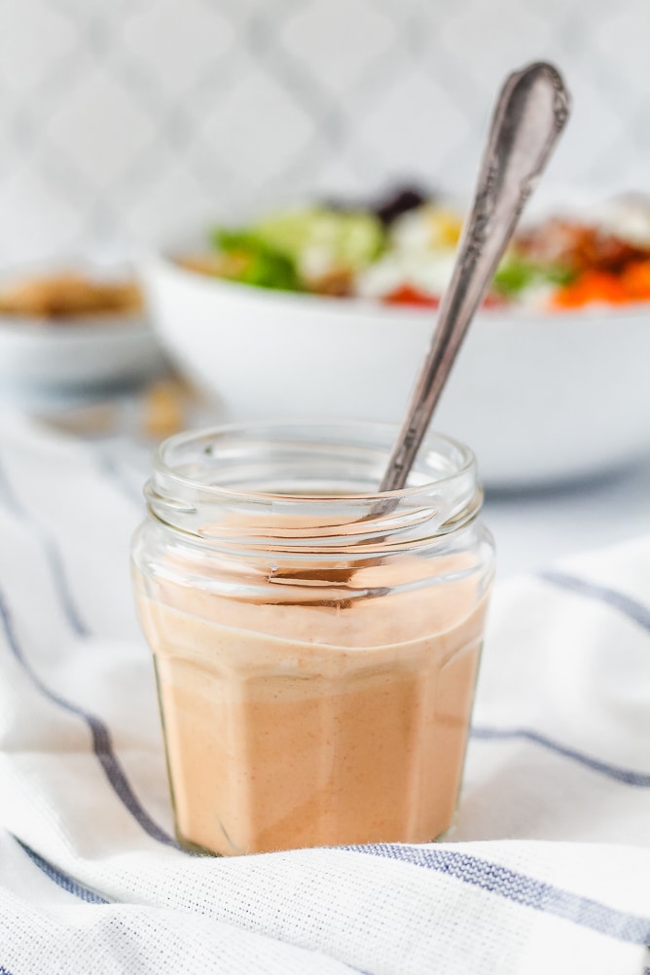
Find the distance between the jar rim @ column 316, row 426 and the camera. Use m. 0.375
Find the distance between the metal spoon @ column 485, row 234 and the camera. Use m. 0.341
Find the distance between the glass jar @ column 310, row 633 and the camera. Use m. 0.319
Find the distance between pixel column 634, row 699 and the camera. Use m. 0.376
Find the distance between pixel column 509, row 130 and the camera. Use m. 0.343
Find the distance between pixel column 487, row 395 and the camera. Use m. 0.512
